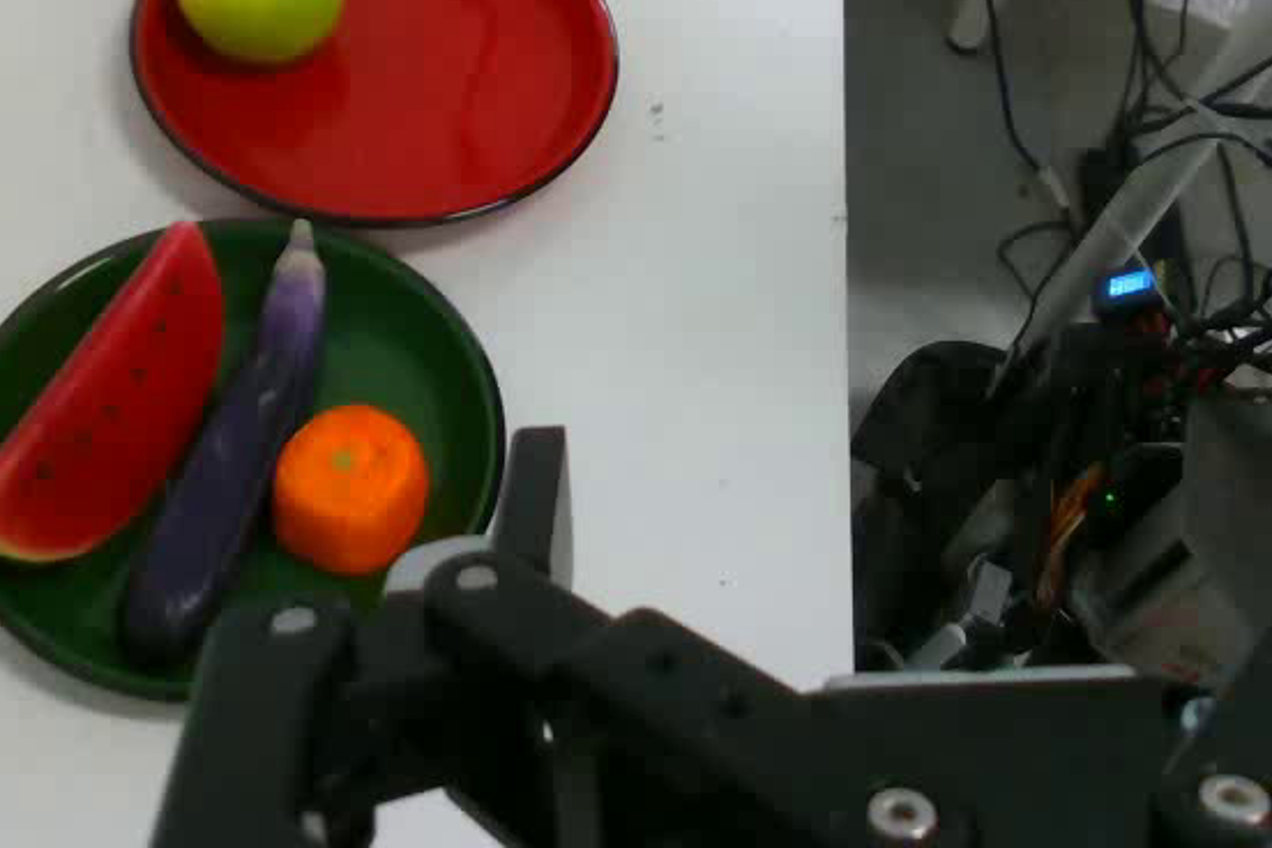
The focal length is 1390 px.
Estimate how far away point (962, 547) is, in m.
1.127
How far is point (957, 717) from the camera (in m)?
0.112
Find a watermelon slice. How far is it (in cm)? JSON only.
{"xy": [95, 445], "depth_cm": 55.0}
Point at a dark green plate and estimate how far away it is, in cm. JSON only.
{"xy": [402, 353], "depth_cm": 64.0}
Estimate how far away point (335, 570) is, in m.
0.580
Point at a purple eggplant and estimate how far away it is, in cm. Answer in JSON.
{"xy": [180, 577], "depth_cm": 53.7}
